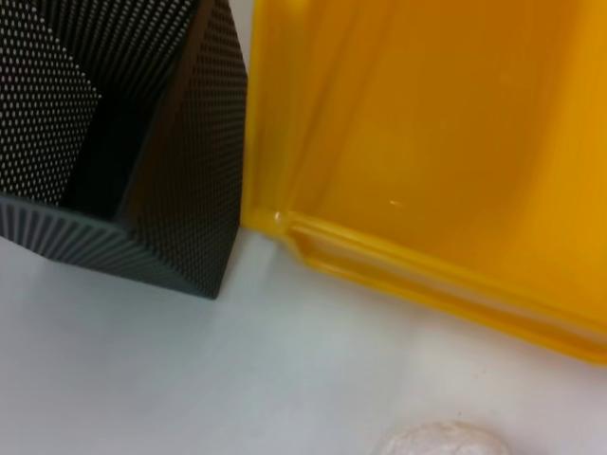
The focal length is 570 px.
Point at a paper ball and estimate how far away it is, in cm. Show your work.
Location: (441, 441)
Edge pixels: (388, 437), (500, 437)
Size in the image = 500 - 388 = 112 px
True size: about 4.0 cm
Distance from the camera = focal length * true size / size in the image = 570 * 4.0 / 112 = 20.4 cm
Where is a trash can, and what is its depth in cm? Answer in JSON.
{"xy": [427, 142], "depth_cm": 23.9}
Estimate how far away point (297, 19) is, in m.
0.12
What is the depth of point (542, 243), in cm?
22.6
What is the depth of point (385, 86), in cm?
24.6
